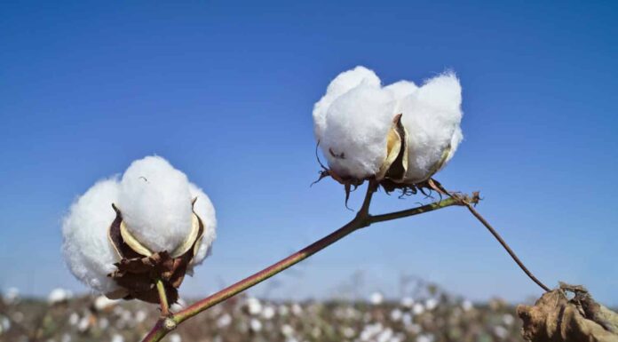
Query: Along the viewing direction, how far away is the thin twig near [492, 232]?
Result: 46.3 cm
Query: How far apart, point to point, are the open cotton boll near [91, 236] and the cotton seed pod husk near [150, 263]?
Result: 3.4 cm
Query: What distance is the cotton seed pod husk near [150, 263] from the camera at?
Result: 44.3 cm
